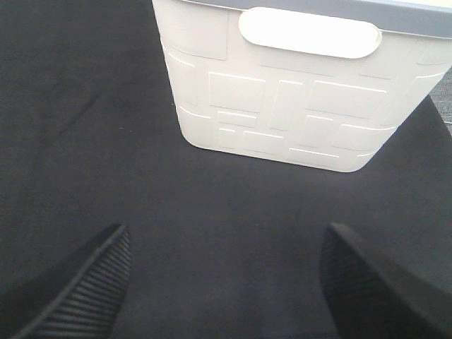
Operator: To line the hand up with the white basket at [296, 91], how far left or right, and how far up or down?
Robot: right: 6.1 cm and up: 2.0 cm
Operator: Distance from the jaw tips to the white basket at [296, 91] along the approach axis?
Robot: ~18.2 cm
